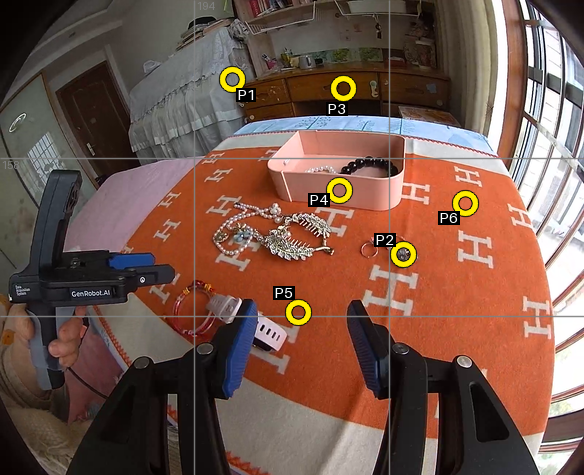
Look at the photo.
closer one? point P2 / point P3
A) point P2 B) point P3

A) point P2

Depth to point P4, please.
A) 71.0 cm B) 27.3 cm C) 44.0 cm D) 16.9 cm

B) 27.3 cm

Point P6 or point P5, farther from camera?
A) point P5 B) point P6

B) point P6

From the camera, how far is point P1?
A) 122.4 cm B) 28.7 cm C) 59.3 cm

A) 122.4 cm

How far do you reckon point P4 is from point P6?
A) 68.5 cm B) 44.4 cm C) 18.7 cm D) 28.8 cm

C) 18.7 cm

